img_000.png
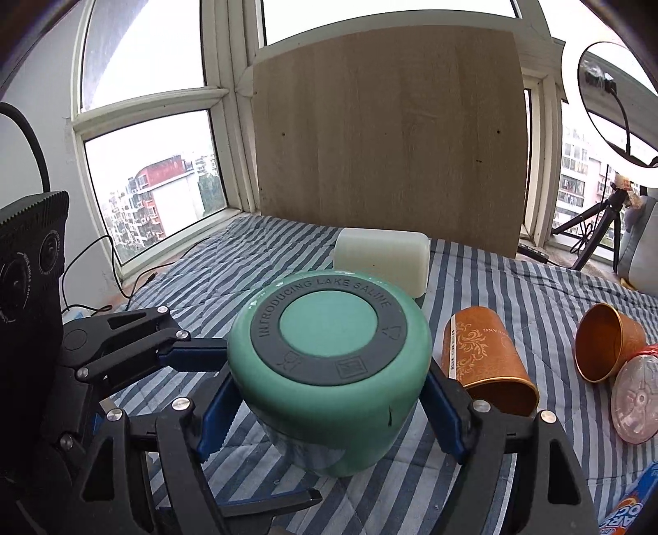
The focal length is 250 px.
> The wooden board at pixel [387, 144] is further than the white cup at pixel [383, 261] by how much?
0.127m
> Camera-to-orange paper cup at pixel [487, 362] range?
0.125m
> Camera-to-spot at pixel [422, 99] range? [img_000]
0.312m
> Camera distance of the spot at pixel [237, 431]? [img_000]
0.165m
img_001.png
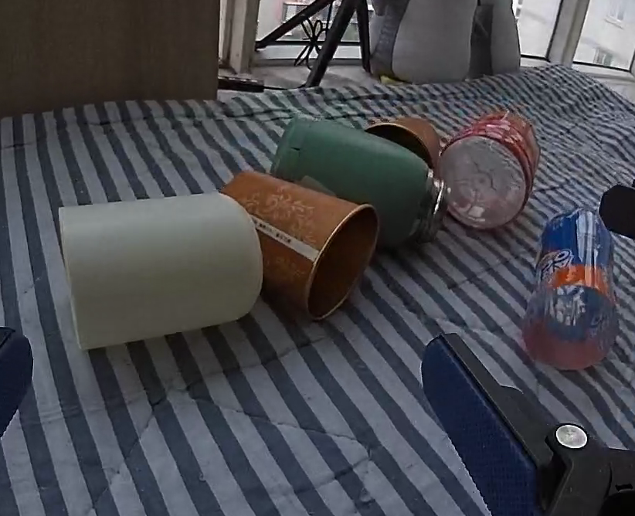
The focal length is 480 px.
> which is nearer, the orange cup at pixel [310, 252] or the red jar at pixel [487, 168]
The orange cup
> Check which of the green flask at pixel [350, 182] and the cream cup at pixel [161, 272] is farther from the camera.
The green flask
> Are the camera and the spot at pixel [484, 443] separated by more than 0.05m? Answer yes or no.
Yes
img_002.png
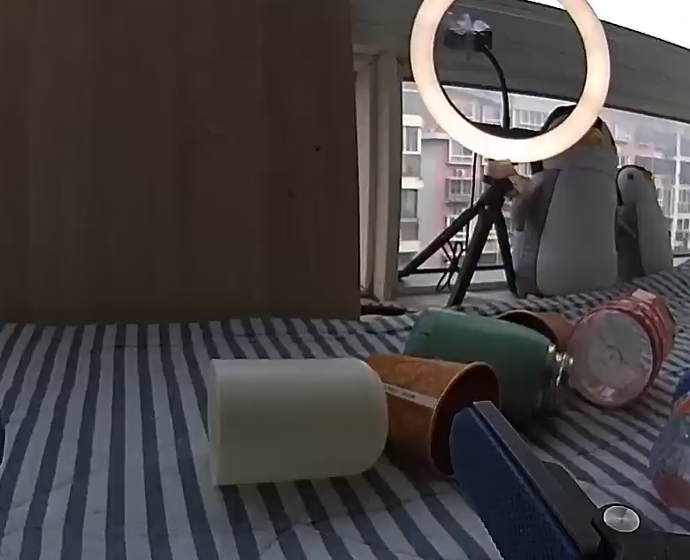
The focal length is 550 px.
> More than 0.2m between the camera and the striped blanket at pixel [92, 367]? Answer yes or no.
Yes
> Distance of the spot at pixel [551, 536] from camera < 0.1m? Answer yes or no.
Yes
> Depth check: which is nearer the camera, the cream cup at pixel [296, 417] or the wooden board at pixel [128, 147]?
The cream cup
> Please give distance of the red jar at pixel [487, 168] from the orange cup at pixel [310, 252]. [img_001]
0.198m
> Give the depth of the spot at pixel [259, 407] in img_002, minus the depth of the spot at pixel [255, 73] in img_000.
-0.143m
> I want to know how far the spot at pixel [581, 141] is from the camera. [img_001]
0.630m
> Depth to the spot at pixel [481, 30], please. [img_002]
0.671m
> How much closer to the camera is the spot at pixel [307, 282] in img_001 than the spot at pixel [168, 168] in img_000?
0.235m
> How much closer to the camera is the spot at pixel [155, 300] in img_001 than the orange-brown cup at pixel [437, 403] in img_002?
0.097m
